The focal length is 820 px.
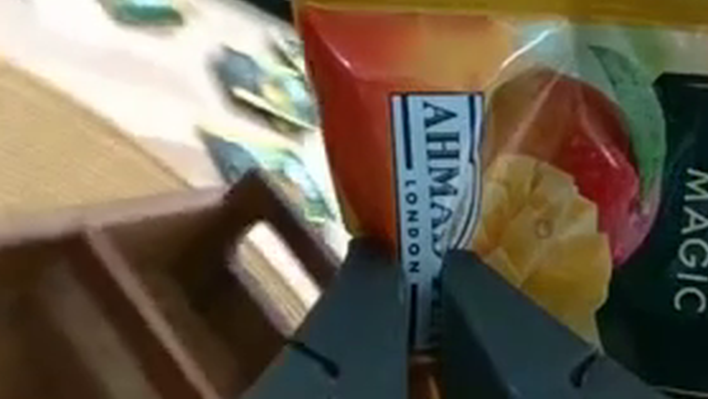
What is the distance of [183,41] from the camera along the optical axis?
510 millimetres

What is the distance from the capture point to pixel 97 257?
0.229 m

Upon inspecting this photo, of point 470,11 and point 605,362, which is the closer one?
point 605,362

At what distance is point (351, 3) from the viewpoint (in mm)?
106

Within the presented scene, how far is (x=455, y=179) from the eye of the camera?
10.6 centimetres

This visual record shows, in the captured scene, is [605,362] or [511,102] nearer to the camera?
[605,362]

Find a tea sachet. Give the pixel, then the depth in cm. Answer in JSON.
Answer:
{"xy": [600, 194], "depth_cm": 11.0}

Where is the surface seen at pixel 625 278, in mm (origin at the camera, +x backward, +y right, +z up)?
(-111, 36, -10)

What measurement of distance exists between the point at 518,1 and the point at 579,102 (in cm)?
1.6

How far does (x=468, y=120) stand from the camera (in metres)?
0.106

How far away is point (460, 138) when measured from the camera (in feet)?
0.348

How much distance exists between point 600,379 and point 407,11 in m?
0.055

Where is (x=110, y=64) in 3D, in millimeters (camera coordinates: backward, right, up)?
(-418, -125, 69)

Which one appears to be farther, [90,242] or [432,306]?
[90,242]

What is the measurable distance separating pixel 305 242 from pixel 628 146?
19.7cm

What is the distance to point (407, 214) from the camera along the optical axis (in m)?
0.105

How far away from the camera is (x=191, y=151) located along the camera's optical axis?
0.419 meters

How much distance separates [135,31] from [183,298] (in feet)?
0.743
